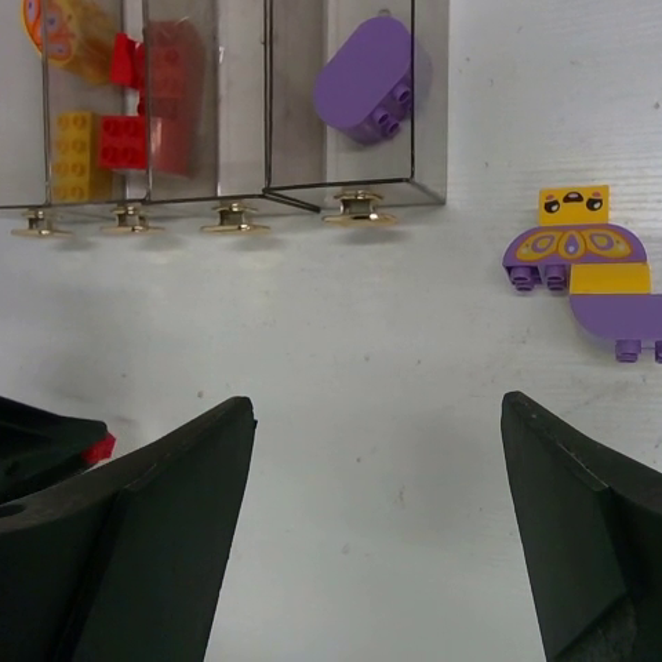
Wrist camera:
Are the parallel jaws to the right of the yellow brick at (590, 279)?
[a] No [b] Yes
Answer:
a
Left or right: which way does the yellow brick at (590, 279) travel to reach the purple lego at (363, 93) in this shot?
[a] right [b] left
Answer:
b
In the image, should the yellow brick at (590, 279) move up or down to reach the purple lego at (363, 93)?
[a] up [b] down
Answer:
a
